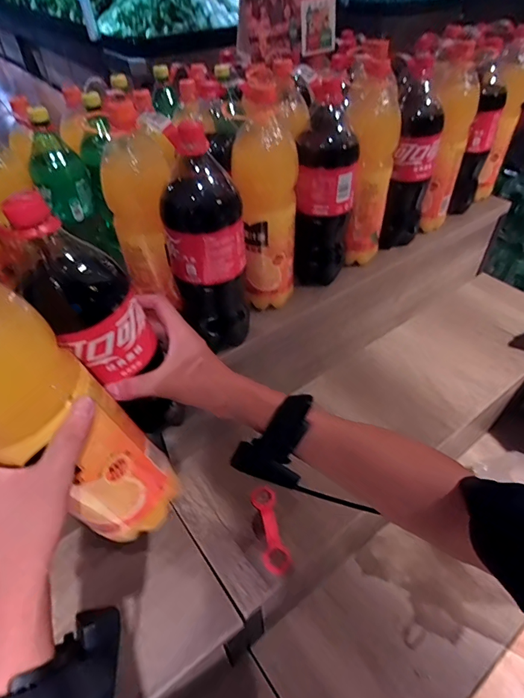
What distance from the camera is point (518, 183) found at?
200.9 centimetres

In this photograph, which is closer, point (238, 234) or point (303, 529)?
point (238, 234)

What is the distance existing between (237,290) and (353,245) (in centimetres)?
30.6

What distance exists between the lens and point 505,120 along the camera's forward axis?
0.898m

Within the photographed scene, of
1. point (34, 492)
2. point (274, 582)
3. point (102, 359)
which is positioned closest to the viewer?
point (34, 492)

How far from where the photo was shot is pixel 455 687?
2.262 feet

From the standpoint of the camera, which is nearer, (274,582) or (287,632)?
(274,582)

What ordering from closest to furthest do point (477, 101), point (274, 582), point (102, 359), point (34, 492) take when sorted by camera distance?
point (34, 492) → point (102, 359) → point (274, 582) → point (477, 101)

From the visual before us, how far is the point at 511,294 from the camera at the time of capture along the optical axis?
1066mm

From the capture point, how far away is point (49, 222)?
32.3 cm

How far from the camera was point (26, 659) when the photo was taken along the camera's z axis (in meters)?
0.268

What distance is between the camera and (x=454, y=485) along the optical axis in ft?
1.292

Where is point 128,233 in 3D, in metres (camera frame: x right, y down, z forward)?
(-0.184, -0.160, 0.583)

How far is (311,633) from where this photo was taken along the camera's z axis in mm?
732

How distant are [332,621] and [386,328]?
1.980 ft

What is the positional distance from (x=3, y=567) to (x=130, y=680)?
380 millimetres

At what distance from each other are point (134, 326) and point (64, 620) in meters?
0.479

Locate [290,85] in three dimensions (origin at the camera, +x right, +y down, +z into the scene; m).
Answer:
(0.045, -0.419, 0.669)

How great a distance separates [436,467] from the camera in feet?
1.332

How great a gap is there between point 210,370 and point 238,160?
32.8 centimetres

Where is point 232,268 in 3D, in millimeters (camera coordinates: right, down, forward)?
(-40, -108, 561)

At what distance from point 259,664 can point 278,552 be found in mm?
235

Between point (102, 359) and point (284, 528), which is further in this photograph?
point (284, 528)
